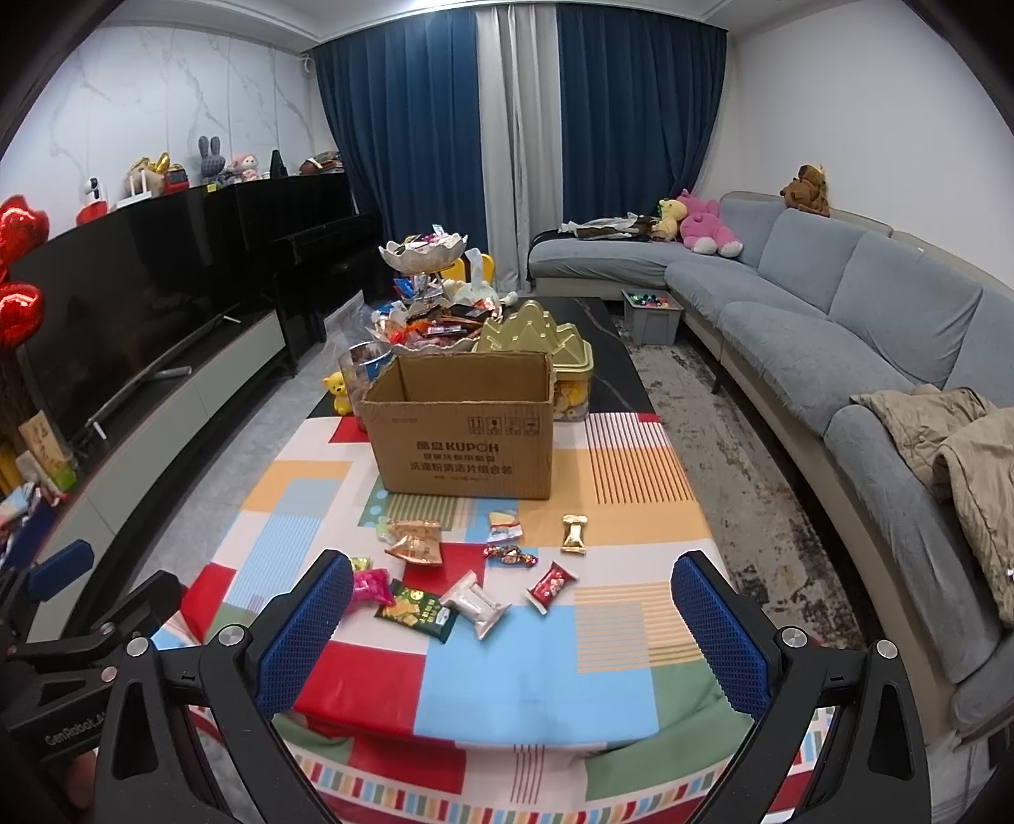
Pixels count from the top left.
### How far does the cardboard box lie from the point of view of this shot? A rough figure will do.
around 18 inches

### Could you tell me the width of the cardboard box? A rough figure will do.
around 9 inches

### How far from the cardboard box at (466,428) is the patchwork tablecloth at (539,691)? A rough figure will do.
around 12 inches

